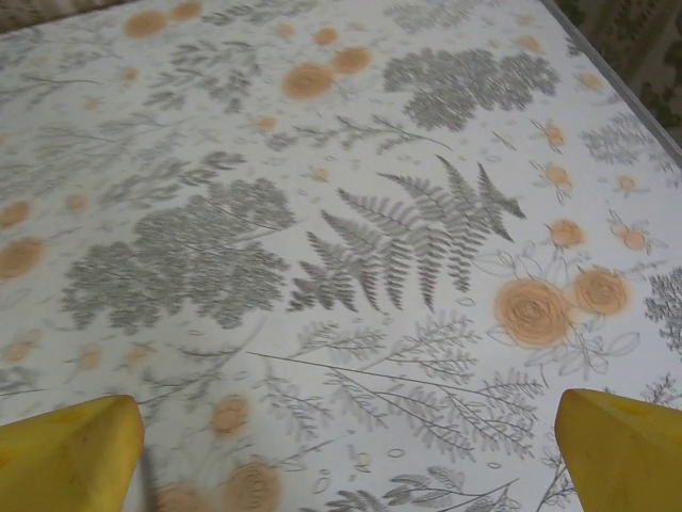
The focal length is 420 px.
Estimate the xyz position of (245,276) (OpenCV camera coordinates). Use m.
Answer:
(-0.061, 0.013, 0.257)

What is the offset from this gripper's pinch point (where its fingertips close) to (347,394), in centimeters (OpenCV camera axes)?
(0.1, 3.8, 12.7)

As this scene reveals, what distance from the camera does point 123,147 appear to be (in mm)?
315

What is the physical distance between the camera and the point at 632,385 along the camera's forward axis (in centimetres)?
21.1

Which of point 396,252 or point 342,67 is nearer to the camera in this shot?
point 396,252

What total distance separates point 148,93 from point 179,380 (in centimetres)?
24.1

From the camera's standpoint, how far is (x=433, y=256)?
0.830 ft

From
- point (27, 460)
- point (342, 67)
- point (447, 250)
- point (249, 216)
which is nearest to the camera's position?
point (27, 460)

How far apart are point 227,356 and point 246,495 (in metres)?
0.071

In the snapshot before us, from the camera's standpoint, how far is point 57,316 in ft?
0.835

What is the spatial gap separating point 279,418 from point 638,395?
7.24 inches

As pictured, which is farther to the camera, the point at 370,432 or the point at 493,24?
the point at 493,24

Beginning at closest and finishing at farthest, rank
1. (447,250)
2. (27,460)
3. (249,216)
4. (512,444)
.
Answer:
(27,460) < (512,444) < (447,250) < (249,216)

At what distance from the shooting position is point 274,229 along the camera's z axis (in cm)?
27.0

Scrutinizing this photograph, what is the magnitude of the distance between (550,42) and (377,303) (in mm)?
262

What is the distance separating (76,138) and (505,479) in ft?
1.221

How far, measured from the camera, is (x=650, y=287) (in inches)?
9.18

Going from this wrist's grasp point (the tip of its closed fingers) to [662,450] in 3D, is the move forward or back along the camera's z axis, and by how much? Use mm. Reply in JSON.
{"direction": "back", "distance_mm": 29}

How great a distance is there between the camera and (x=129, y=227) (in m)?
0.280

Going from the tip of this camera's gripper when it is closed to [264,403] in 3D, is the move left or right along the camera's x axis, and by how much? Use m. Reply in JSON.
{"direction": "left", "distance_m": 0.043}

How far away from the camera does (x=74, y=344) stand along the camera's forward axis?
24.5 cm

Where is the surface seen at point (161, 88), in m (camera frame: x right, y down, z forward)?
(-0.151, -0.139, 0.342)

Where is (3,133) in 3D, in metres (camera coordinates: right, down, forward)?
(-0.275, -0.098, 0.333)

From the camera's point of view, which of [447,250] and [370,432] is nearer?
[370,432]

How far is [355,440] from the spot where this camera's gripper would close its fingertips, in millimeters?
130

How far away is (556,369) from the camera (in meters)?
0.217

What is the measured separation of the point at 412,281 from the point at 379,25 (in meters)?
0.241
